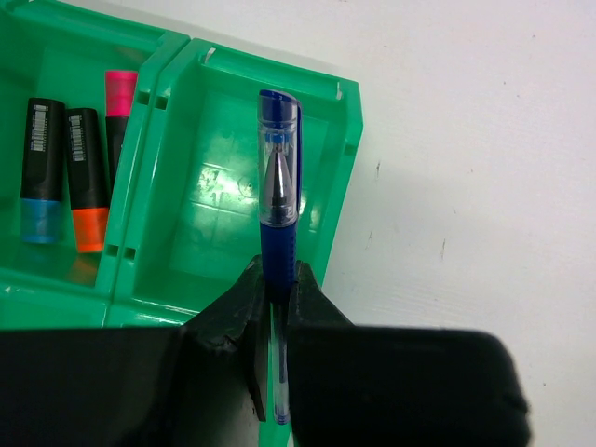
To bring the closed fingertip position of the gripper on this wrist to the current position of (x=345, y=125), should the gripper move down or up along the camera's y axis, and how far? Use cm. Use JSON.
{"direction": "up", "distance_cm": 7.8}

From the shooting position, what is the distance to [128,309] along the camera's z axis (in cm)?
20.8

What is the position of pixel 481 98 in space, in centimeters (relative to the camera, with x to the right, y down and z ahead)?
(15.2, -10.6, 29.9)

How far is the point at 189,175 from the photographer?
27.8cm

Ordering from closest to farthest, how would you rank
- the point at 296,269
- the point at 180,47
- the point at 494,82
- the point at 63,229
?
1. the point at 296,269
2. the point at 180,47
3. the point at 63,229
4. the point at 494,82

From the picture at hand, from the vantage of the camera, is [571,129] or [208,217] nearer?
[208,217]

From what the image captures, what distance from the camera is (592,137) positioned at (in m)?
0.310

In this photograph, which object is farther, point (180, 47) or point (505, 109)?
point (505, 109)

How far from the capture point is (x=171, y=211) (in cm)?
25.8

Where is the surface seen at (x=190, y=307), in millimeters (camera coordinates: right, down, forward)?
(-65, 49, 219)

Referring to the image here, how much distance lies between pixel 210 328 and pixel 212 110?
233mm

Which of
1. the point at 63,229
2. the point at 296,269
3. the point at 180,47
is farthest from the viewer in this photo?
the point at 63,229

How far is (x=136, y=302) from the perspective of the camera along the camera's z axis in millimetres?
211

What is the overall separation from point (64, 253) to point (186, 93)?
0.487 ft

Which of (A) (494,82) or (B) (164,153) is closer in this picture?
(B) (164,153)

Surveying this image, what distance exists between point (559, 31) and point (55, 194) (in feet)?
1.369

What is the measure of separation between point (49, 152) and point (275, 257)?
9.35 inches

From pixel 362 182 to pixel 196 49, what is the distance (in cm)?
15.5

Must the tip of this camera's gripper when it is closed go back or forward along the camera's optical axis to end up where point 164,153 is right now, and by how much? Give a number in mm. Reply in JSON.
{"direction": "forward", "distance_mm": 64}

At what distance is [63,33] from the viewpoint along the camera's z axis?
233 mm

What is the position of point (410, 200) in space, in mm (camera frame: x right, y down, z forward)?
(93, -22, 302)

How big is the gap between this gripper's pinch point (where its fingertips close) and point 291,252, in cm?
4.2

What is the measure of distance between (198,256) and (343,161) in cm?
14.2

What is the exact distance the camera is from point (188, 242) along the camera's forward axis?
287 millimetres

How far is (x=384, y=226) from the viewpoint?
0.991 ft

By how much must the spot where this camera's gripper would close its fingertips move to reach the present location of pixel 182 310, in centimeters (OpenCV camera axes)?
(-6.2, 3.3, 6.7)

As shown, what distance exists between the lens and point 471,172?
0.304m
